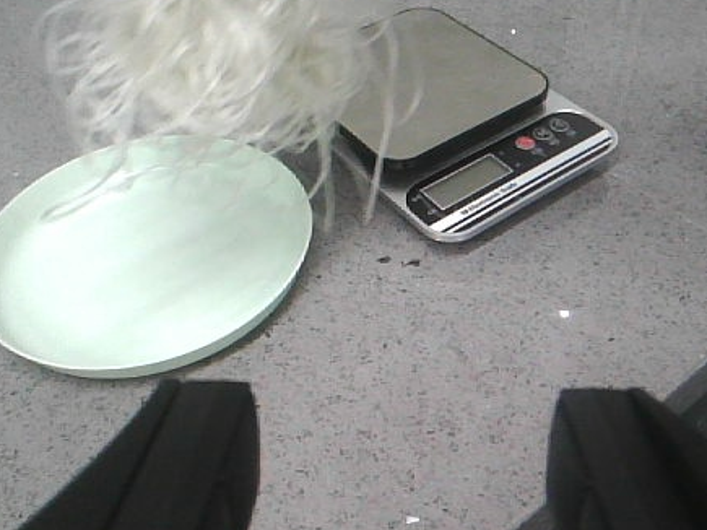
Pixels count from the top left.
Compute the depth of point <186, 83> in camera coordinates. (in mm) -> approximately 343 mm
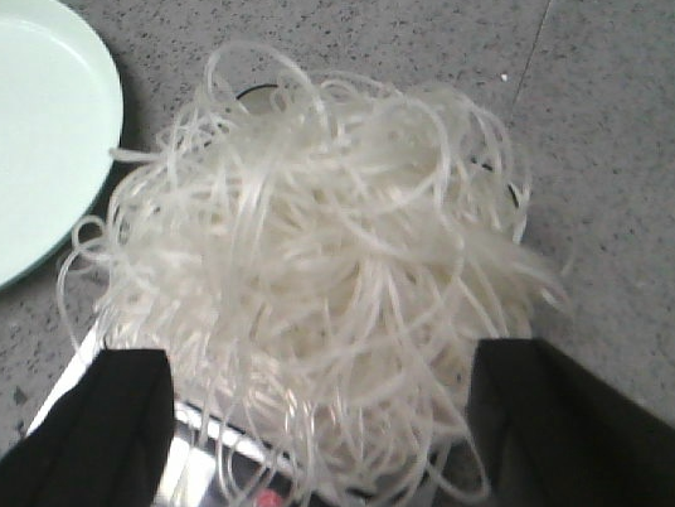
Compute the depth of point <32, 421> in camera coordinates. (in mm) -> approximately 258 mm
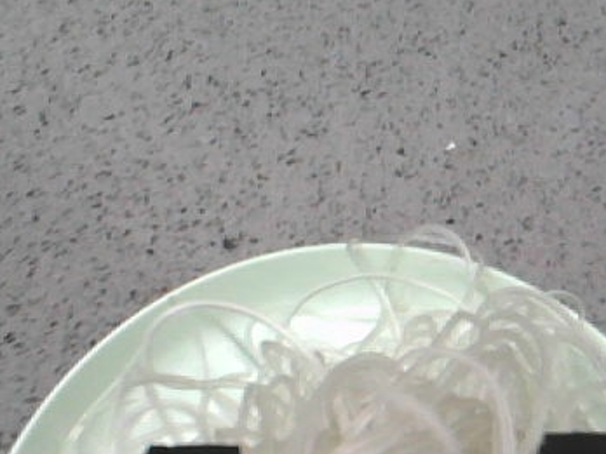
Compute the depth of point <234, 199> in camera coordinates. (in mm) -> approximately 280 mm
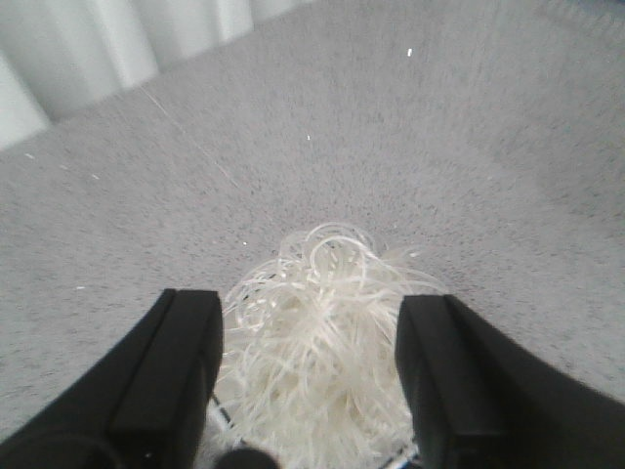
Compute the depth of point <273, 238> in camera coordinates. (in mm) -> approximately 410 mm
